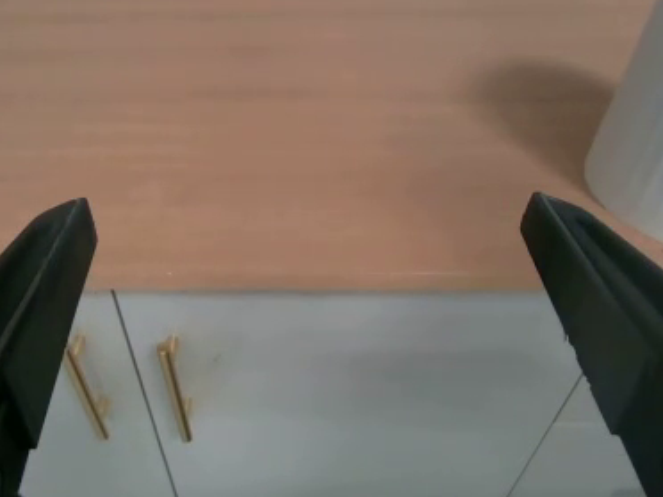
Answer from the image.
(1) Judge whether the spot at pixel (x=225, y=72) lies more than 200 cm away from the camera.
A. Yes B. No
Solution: B
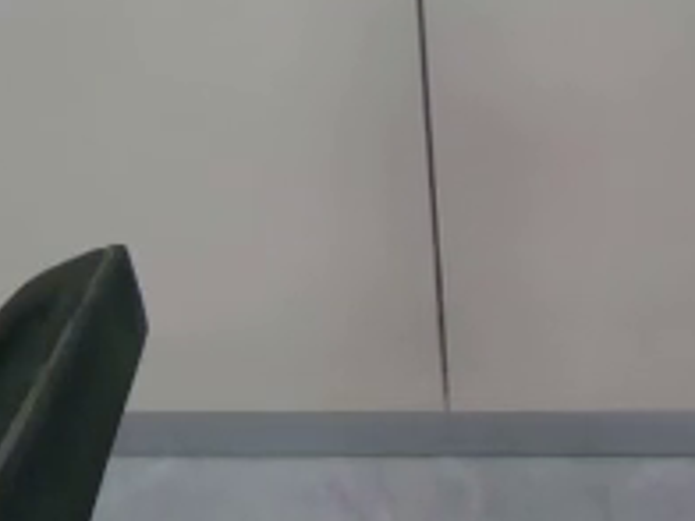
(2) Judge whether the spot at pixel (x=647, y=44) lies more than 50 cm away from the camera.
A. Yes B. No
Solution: A
